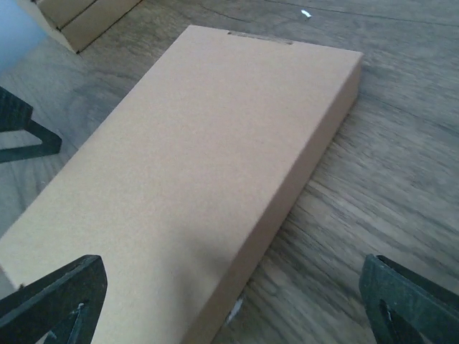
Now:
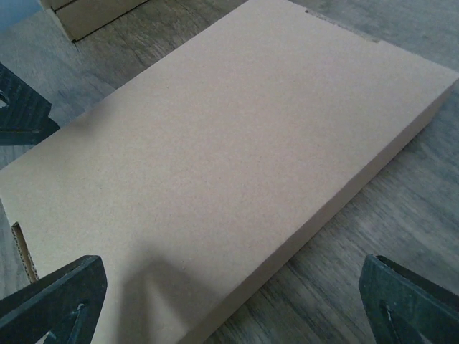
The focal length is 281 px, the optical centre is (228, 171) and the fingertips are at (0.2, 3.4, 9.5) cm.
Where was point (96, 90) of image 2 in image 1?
[102, 81]
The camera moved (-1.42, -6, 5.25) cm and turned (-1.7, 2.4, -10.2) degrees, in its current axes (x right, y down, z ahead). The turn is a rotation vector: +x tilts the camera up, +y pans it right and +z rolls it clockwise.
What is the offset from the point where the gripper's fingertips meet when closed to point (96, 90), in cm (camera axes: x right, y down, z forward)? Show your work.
Match in image 1: (102, 81)
Lens distortion: small
Corrected for the turn = (102, 81) rotated by (1.7, -2.4, 10.2) degrees = (106, 47)
Shift in y = 47 - 90 = -43 px
Pixels from centre = 47 - 171 = -124 px
Depth = (focal length * move down - pixels from centre * move ahead) / shift = (281 * (-6) - (-124) * 5.25) / (-43) = (-1686 - (-651)) / (-43) = -1035 / (-43) = 24.1 cm
Right of the camera ≈ -11.5 cm
Down from the camera ≈ -7.1 cm
From the fingertips = (right, down, depth) - fingertips = (-11.5, -7.1, 24.1) - (0.2, 3.4, 9.5) = (-11.7, -10.5, 14.6) cm
Between the fingers? no
